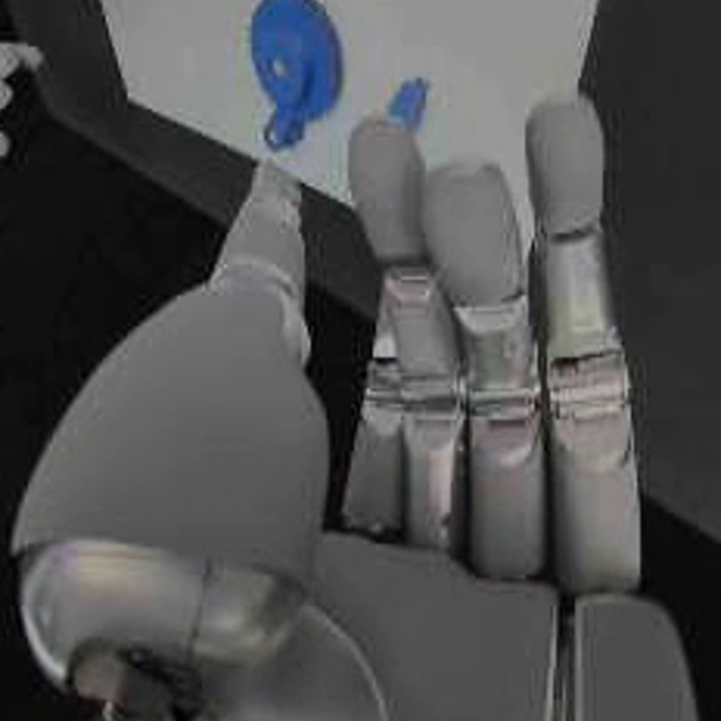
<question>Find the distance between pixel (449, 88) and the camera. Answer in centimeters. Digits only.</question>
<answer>17.6</answer>
